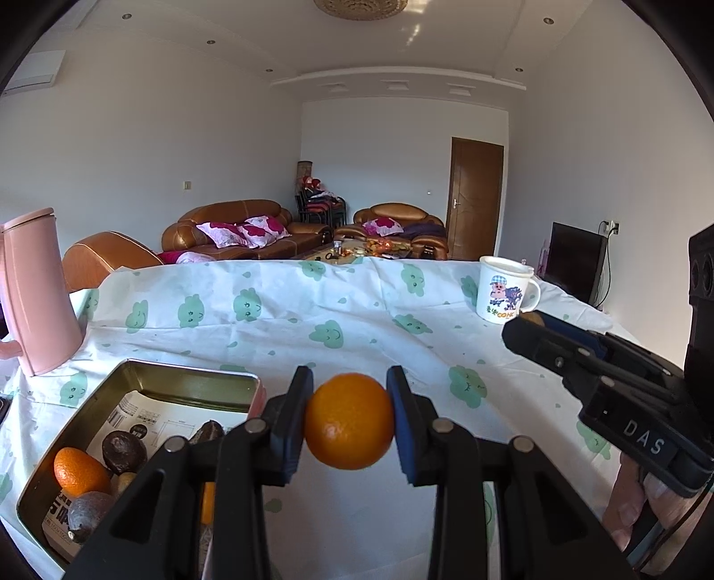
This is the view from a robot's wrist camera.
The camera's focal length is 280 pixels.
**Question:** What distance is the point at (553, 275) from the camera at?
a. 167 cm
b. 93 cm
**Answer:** a. 167 cm

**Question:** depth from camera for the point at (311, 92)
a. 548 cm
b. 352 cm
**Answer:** b. 352 cm

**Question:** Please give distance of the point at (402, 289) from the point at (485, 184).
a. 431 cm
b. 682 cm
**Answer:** a. 431 cm

